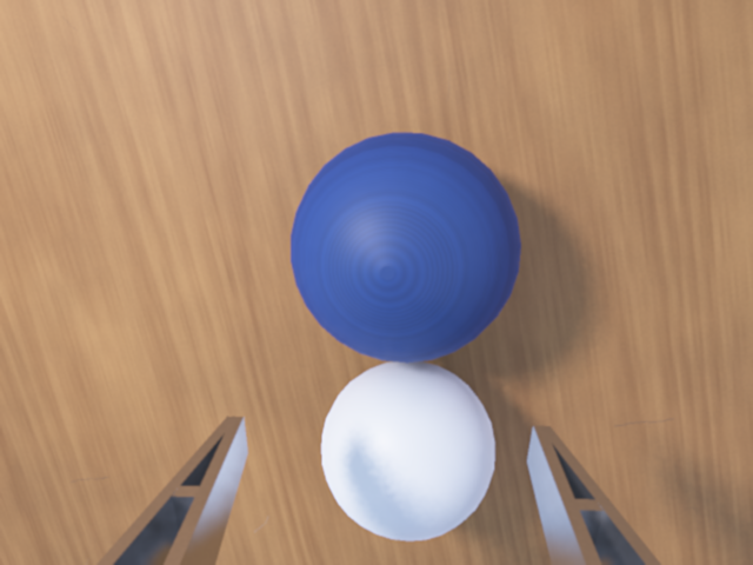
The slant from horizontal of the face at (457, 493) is 37 deg.
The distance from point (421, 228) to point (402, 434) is 63 mm.
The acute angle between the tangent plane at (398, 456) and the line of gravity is 67 deg.
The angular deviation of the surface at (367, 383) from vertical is 11 deg.
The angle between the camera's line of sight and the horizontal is 73 deg.
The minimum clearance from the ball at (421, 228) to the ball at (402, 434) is 6 mm.
